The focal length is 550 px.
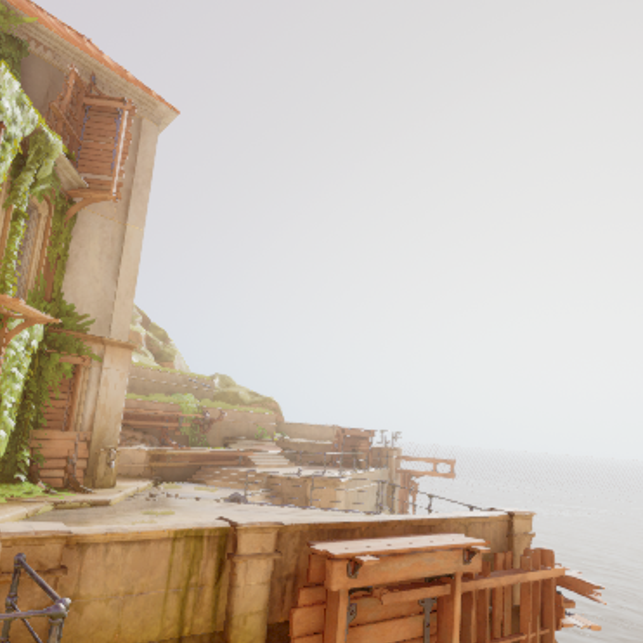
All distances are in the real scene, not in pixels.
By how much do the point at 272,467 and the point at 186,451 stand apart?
16.5 ft

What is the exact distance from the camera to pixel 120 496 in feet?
51.6

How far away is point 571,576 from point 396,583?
4297 millimetres

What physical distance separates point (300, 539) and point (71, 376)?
39.6 feet

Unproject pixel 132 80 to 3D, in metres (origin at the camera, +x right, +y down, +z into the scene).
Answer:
(-6.21, -7.97, 18.90)

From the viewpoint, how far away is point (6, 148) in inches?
496

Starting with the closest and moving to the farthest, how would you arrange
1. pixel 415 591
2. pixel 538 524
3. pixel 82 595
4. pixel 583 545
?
1. pixel 82 595
2. pixel 415 591
3. pixel 583 545
4. pixel 538 524

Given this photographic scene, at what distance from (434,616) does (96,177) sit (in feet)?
52.6

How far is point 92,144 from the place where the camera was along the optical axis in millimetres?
17491

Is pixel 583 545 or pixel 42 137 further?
pixel 583 545

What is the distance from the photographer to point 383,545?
23.1 feet

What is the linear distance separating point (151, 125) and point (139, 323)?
2221cm

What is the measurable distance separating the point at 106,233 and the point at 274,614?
14547 millimetres

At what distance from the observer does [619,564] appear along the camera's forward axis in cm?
5020

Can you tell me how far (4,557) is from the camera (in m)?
5.15

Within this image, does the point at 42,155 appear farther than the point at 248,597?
Yes

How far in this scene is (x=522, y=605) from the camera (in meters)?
8.87

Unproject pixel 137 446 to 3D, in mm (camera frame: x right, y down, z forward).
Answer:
(-7200, 4974, 22238)

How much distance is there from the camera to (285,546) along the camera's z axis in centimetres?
688

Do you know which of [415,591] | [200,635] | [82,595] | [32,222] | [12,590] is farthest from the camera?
[32,222]

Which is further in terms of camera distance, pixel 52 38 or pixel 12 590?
pixel 52 38

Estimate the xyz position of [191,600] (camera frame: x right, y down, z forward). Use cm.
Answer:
(-142, 310, 617)

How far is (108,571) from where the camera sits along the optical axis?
573cm
